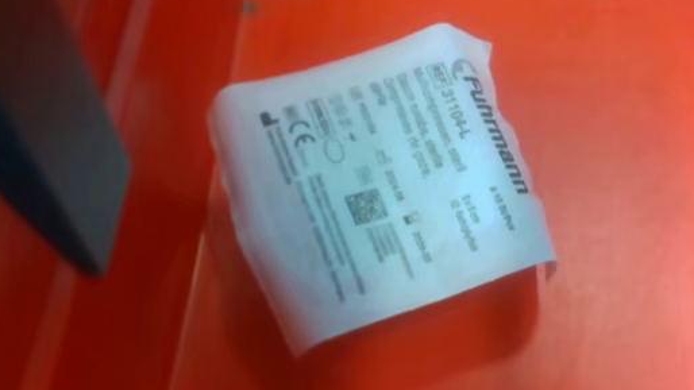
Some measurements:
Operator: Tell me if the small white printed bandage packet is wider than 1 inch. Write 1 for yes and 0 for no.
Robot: 1
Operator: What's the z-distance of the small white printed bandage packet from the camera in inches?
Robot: 7.7 inches.
